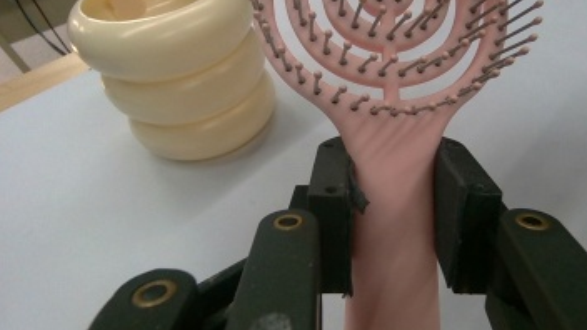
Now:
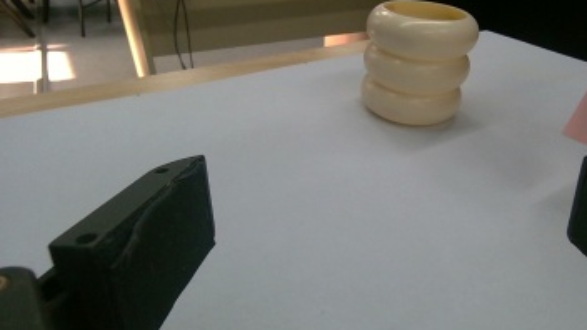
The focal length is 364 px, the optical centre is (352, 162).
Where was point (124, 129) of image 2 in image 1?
out of view
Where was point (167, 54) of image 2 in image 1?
[26, 36]
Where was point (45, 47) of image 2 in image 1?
out of view
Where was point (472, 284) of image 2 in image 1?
out of view
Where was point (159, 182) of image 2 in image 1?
on the gripper
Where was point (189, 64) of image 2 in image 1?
[59, 43]
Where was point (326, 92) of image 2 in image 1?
[102, 120]
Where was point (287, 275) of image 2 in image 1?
out of view
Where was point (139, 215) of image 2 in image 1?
on the gripper
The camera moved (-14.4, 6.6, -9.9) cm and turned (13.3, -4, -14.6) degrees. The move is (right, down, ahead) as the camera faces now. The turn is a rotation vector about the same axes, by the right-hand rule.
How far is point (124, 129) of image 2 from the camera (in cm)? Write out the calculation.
Same point in image 1: out of view, so can't triangulate
Depth: about 31.5 cm
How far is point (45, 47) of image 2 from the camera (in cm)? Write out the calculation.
Same point in image 1: out of view, so can't triangulate
Depth: about 233.4 cm
